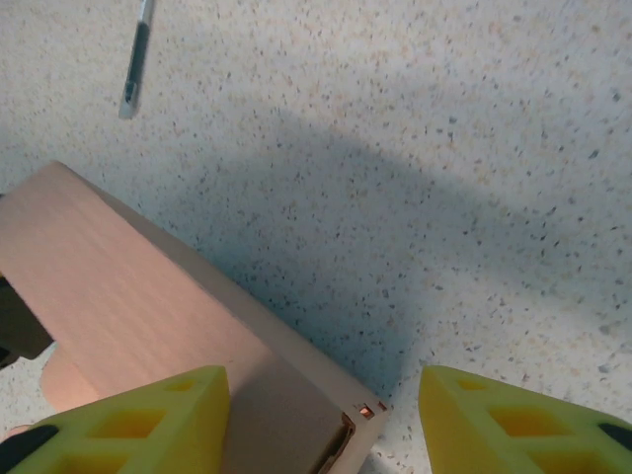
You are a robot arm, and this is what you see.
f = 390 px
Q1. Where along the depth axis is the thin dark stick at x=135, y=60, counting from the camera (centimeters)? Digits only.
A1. 32.8

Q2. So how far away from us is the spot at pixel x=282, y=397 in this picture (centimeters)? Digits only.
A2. 9.5

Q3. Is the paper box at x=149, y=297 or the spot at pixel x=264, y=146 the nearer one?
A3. paper box at x=149, y=297

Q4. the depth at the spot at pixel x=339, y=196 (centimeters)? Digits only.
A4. 23.5

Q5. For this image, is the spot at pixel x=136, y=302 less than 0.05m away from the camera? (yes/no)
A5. No.

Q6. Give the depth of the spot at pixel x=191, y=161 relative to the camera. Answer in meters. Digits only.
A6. 0.285

